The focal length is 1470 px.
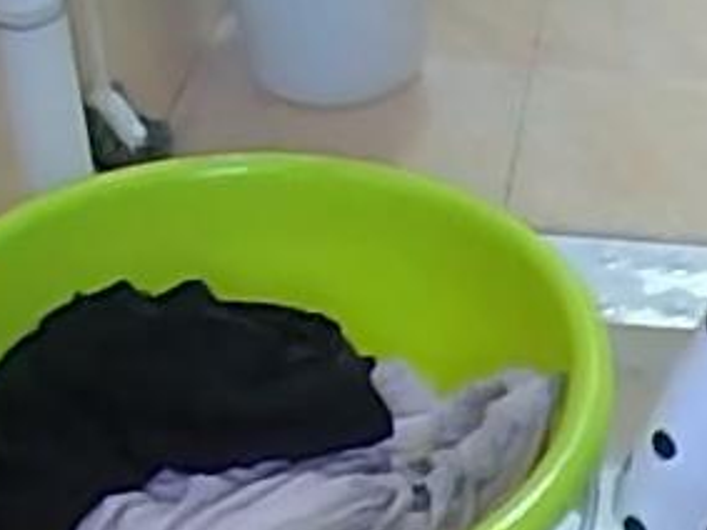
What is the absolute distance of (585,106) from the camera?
4.582 feet

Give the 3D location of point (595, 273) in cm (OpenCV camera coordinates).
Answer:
(19.3, 0.7, 117.1)

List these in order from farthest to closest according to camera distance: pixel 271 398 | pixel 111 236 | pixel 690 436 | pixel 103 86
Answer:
pixel 103 86 > pixel 111 236 > pixel 271 398 > pixel 690 436

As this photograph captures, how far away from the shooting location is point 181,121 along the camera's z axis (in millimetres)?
1305

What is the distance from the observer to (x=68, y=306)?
2.408 ft

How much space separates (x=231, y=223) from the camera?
2.402 feet

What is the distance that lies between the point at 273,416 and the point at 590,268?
60.6 cm

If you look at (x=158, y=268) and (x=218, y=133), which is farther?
(x=218, y=133)

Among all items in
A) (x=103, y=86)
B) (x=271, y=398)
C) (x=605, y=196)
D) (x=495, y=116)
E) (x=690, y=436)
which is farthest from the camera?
(x=495, y=116)

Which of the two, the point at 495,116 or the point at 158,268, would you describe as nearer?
the point at 158,268

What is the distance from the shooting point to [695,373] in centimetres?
52.6

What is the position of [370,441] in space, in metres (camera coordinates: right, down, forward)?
(0.008, 0.076, 0.637)

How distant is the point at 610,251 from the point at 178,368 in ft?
2.05

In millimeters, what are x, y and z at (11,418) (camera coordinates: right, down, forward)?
(-143, 64, 615)

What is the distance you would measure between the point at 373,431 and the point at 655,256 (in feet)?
1.92

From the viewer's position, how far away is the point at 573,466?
547 millimetres

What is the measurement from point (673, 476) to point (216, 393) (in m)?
0.19

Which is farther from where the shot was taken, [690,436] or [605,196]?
[605,196]

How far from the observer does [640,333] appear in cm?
111.0

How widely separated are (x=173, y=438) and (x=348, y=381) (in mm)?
79

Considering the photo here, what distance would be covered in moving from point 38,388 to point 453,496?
0.18 metres

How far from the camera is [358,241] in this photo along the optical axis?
2.434 ft

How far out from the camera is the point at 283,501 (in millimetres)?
592
